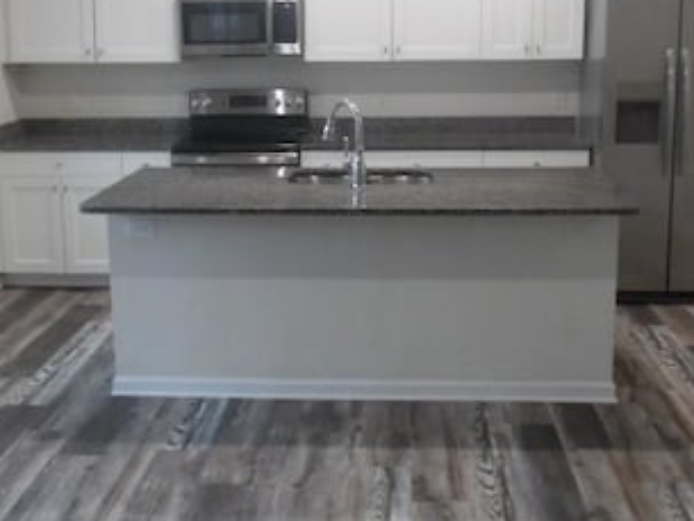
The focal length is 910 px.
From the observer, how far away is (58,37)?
518cm

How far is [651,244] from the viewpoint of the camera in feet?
16.0

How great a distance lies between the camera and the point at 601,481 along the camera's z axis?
10.0 ft

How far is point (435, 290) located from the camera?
3598mm

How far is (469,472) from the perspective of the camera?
3125 millimetres

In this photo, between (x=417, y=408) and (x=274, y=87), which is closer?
(x=417, y=408)

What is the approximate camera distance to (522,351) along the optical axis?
12.0ft

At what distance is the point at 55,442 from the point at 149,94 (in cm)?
275

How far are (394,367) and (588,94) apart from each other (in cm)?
227

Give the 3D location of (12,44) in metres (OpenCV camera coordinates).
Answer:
(-1.95, -1.26, 5.21)

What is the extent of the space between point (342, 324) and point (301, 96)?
212 centimetres

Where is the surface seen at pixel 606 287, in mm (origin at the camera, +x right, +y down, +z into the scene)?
(1000, 99, 3570)

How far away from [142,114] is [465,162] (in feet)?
6.59

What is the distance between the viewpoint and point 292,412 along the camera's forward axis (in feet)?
11.8

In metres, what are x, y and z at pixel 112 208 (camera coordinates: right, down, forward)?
(-0.86, -0.19, 3.32)

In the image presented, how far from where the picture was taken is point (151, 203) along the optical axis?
3.34 m

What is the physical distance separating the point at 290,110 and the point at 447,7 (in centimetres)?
108

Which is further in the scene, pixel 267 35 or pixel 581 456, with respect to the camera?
pixel 267 35

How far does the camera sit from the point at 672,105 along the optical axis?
4669mm

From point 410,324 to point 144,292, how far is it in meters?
1.06
